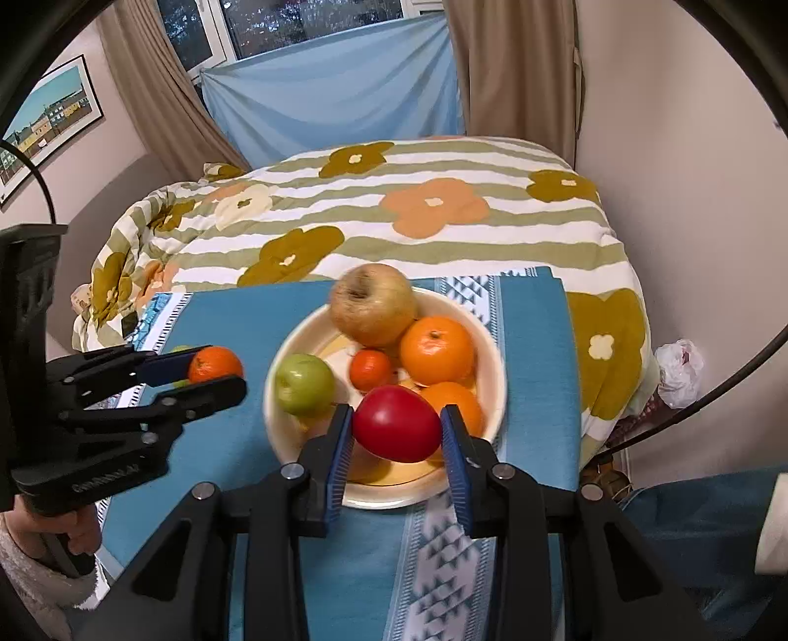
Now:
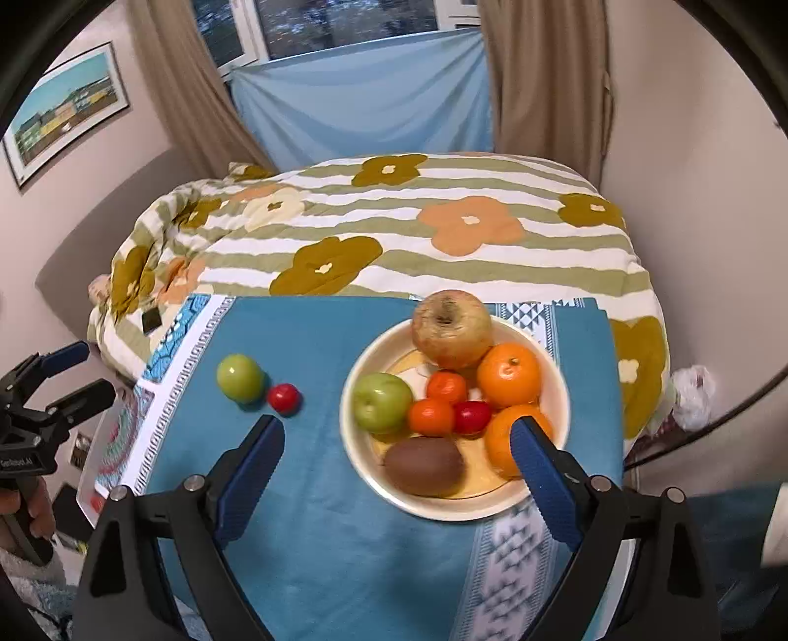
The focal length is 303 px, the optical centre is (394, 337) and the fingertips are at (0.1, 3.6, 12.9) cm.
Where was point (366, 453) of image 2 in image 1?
[288, 438]
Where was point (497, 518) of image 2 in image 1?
[429, 508]
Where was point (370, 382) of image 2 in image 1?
[287, 364]
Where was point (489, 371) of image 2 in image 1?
[410, 346]
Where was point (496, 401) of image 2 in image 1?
[418, 379]
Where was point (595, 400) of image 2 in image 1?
[545, 376]
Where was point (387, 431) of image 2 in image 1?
[308, 414]
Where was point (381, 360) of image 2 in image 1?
[311, 342]
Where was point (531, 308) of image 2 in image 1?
[473, 281]
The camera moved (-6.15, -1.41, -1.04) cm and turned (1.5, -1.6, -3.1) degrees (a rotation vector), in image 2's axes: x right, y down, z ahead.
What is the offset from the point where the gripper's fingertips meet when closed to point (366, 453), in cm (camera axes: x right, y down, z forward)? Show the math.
Same point in image 1: (288, 438)
Lens distortion: too large to triangulate
Estimated depth ≈ 24.0 cm
Right of the camera ≈ -2.3 cm
Down from the camera ≈ 9.7 cm
Offset = (right, down, depth) − fingertips = (-2.3, 9.7, 24.0) − (0.1, 3.6, 12.9) = (-2.4, 6.1, 11.1) cm
If I closed now, would that point be between the fingertips? no
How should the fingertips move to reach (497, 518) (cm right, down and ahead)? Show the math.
Same point in image 1: (429, 508)
Lens distortion: too large to triangulate
Estimated depth ≈ 20.9 cm
Right of the camera ≈ 8.6 cm
Down from the camera ≈ 15.1 cm
Offset = (right, down, depth) − fingertips = (8.6, 15.1, 20.9) − (0.1, 3.6, 12.9) = (8.5, 11.5, 8.0) cm
If I closed now, would that point be between the fingertips? no
